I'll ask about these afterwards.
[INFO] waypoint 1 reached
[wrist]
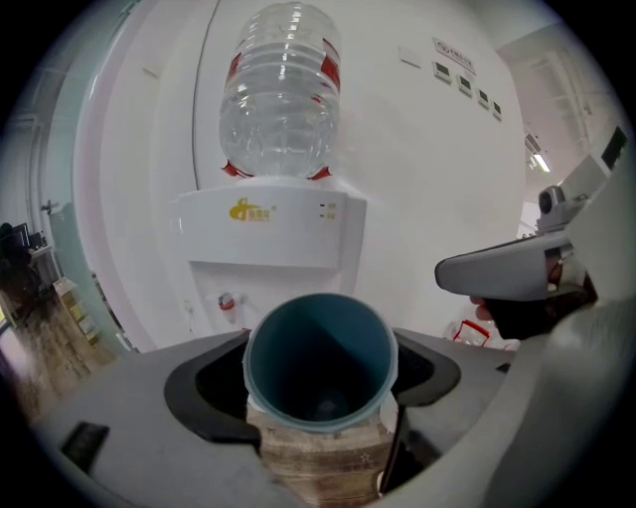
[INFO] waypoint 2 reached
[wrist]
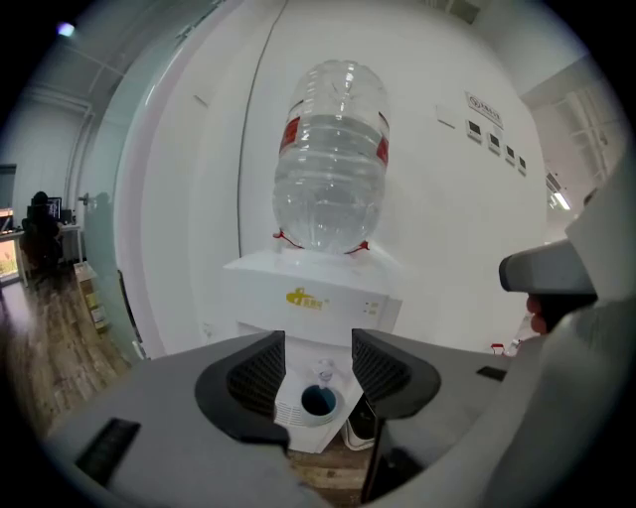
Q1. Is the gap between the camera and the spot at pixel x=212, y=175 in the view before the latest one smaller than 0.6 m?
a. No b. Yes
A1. b

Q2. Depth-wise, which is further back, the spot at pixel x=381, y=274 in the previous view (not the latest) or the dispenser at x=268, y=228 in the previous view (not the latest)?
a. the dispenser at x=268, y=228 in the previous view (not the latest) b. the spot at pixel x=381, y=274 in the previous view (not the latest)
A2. b

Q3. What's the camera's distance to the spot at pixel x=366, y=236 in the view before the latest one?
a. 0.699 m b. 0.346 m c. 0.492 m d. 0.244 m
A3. c

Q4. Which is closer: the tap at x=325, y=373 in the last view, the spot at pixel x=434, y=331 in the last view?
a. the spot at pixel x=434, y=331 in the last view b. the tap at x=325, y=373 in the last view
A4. b

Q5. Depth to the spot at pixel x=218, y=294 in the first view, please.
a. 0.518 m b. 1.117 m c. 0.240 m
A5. c

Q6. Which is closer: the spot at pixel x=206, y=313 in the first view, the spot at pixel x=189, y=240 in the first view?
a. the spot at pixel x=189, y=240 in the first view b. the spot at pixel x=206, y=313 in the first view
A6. a

